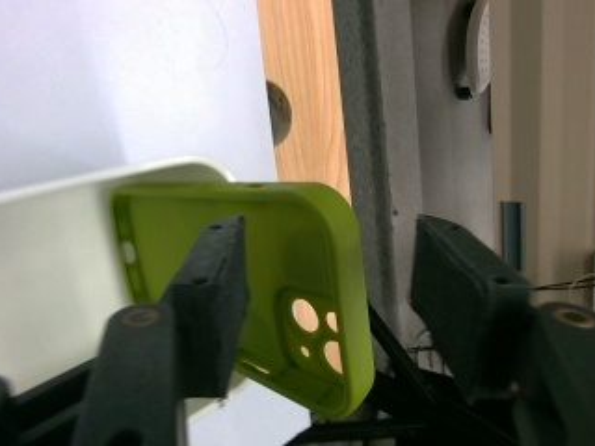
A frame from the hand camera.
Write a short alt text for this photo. A green phone case sits between dark gripper fingers, over a white container and the edge of a table.
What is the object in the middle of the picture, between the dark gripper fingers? It is a green phone case with camera cutouts.
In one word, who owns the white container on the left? Unknown
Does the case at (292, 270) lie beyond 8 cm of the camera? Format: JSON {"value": true}
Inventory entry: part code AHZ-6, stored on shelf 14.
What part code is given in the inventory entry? The part code is AHZ-6.
